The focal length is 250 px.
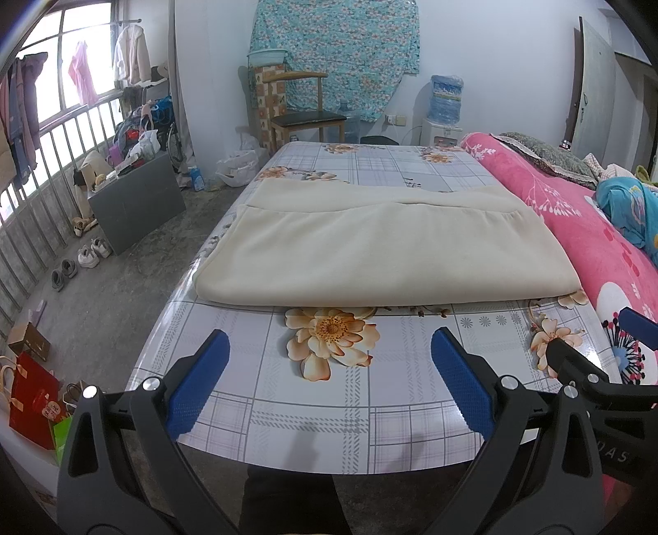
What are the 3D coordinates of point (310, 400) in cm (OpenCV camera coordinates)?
(-1.8, 11.8, 19.2)

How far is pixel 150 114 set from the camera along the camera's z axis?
126.2 cm

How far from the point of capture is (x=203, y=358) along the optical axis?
0.08 metres

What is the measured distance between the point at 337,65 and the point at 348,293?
79.37 inches

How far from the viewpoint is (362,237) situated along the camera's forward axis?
0.28 meters

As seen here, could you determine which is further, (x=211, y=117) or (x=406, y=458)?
(x=211, y=117)

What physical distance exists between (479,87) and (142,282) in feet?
8.62

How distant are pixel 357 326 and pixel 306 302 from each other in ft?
0.19

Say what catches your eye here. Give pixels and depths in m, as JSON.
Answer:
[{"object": "floral table", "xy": [329, 403], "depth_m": 0.190}]

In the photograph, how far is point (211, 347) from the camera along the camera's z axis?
0.09 metres

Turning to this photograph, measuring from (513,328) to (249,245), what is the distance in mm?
339

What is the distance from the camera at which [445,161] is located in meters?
0.60

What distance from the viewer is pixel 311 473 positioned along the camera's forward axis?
0.14 m

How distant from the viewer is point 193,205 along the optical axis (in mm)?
1427

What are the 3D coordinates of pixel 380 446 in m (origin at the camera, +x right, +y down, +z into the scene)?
(0.039, 0.147, 0.160)

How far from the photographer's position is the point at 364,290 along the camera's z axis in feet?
0.81

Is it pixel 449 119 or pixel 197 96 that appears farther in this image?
pixel 449 119

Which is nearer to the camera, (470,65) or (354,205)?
(354,205)
